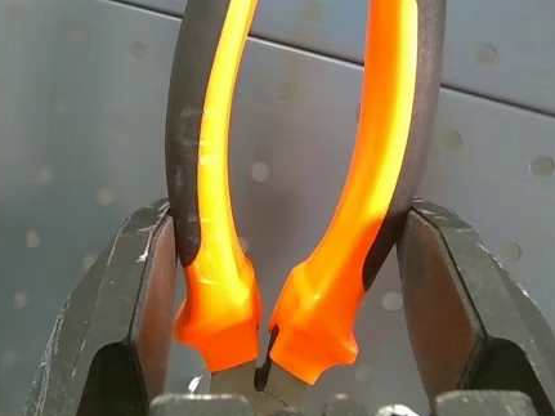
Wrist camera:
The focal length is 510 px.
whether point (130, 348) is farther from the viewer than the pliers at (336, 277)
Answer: no
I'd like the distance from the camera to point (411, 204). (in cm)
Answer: In camera coordinates, point (411, 204) has a depth of 12.1 cm.
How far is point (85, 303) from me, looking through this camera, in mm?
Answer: Looking through the camera, point (85, 303) is about 90 mm away.
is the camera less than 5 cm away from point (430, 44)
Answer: no
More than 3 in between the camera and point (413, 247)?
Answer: yes
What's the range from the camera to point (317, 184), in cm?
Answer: The camera sees point (317, 184) at a depth of 15.4 cm.
